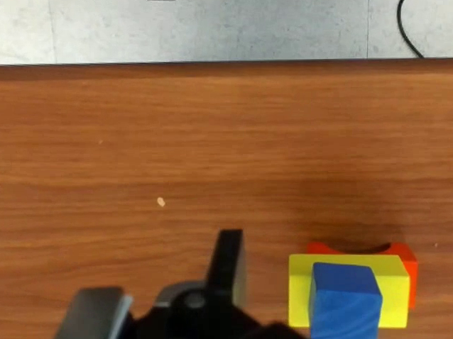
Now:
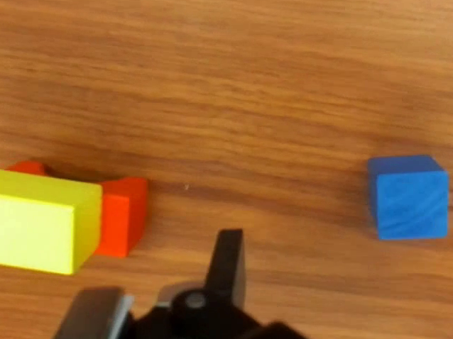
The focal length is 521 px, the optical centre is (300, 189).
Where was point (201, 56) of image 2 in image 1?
[446, 143]
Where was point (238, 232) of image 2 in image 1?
on the gripper
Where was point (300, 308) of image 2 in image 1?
out of view
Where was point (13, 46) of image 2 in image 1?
[301, 157]
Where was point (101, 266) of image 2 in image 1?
hidden
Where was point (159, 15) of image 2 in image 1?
[414, 118]
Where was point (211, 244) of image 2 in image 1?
out of view
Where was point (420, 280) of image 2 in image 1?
out of view
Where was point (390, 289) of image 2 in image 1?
out of view
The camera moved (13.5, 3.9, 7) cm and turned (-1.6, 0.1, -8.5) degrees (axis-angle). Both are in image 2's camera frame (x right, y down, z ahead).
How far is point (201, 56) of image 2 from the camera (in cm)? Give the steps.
Same point in image 1: (446, 143)
Lens distortion: small
Corrected for the turn = (446, 143) rotated by (1.6, -0.1, 8.5) degrees = (452, 150)
Parallax in x = 452 - 201 = 251 px
Pixels from centre = 452 - 300 = 152 px
Depth = (focal length · move right - pixels from centre · move ahead) / parallax = (521 · 13.5 - 152 · 7) / 251 = (7033.5 - 1064) / 251 = 5969.5 / 251 = 23.8 cm
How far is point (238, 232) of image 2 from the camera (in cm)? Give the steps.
Same point in image 1: it moves with the camera, so can't triangulate
Estimated depth ≈ 14.5 cm
